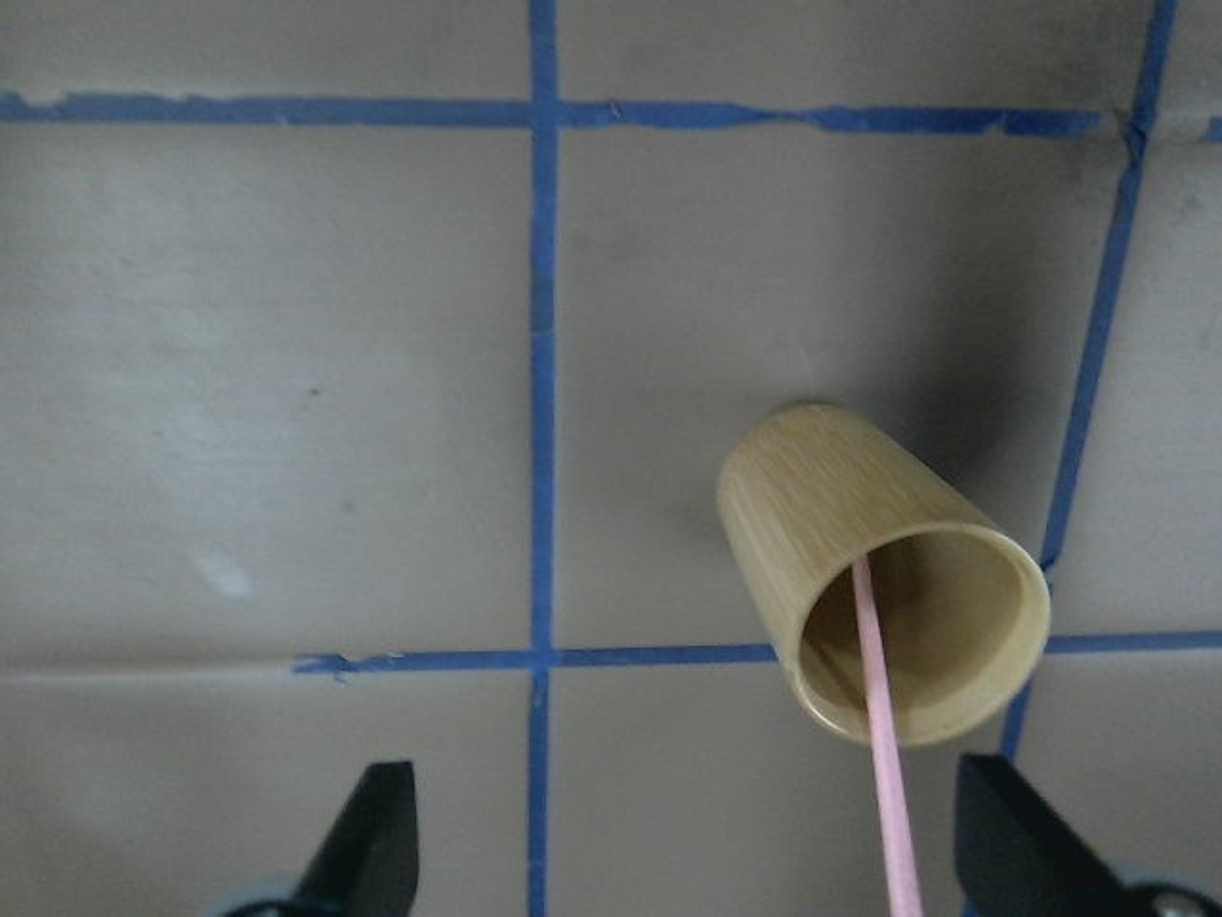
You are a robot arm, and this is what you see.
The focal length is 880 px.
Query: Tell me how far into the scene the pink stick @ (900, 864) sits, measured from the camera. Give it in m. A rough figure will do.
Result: 0.25
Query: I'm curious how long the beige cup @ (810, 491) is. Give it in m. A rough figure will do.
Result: 0.14
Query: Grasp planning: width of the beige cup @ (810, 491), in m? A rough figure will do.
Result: 0.08
